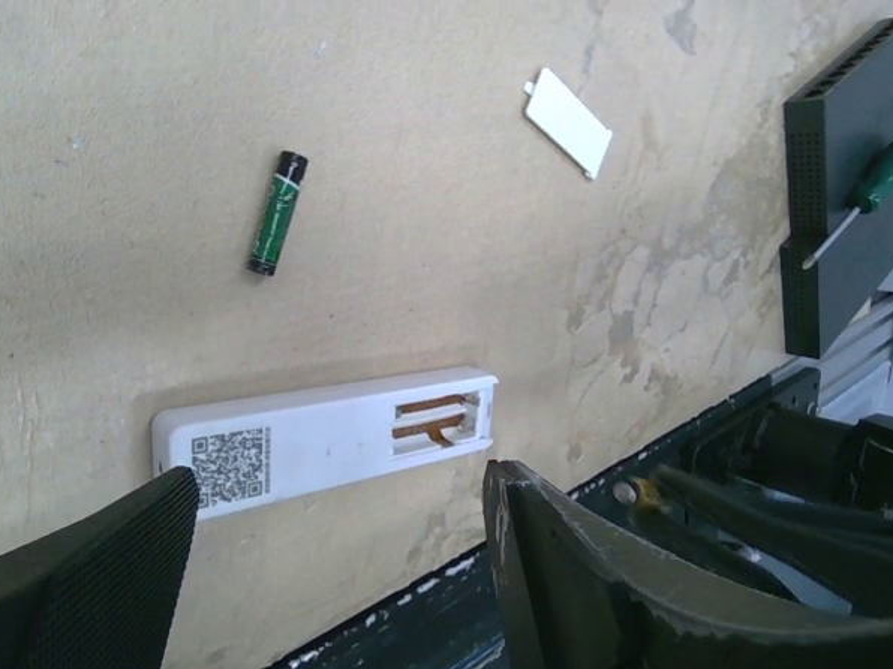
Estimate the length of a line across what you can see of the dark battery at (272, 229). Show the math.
Actual span: about 4.3 cm
Opposite edges: (260, 272), (295, 153)
Span in pixels = sqrt((295 - 260)^2 + (272 - 153)^2) = 124 px
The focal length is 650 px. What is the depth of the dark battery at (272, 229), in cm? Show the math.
Depth = focal length * actual span / span in pixels = 650 * 4.3 / 124 = 22.5 cm
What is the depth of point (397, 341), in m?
0.276
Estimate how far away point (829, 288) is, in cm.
47.8
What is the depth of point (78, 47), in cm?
18.3
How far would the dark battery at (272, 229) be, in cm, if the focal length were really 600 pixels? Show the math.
Depth = focal length * actual span / span in pixels = 600 * 4.3 / 124 = 20.8 cm
